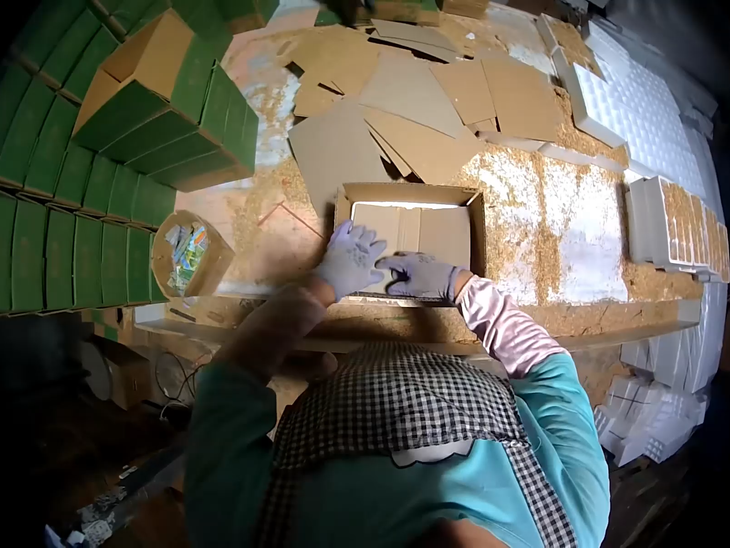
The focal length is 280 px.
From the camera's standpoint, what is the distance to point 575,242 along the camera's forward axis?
0.605 meters

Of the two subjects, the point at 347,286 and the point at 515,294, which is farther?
the point at 515,294

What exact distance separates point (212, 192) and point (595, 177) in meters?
1.140

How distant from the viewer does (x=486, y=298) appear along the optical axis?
0.366 metres

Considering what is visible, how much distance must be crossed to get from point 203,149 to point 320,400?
0.536 metres

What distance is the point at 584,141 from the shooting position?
54.0 centimetres

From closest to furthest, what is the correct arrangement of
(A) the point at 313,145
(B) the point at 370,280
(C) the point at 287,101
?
(B) the point at 370,280 → (A) the point at 313,145 → (C) the point at 287,101

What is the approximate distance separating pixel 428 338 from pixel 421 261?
1.219 ft

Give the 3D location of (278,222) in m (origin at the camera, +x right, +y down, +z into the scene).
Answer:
(-0.213, -0.125, 0.659)

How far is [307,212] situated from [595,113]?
2.724 feet

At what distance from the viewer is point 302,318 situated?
1.179 ft

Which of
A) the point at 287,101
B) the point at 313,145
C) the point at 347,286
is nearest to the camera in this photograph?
the point at 347,286

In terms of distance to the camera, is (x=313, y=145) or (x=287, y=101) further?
(x=287, y=101)

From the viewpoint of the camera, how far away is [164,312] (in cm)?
83.6

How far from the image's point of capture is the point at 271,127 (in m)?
0.673

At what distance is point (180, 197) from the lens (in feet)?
2.264

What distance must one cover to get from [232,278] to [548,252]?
807 millimetres

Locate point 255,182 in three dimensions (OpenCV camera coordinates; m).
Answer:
(-0.288, -0.238, 0.667)

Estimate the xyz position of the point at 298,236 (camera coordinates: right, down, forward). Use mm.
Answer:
(-157, -88, 649)

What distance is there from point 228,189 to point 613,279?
114.9 centimetres

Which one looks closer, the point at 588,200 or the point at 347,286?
the point at 347,286

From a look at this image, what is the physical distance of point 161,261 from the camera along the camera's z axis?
1.881 feet

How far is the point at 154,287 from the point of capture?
0.608m
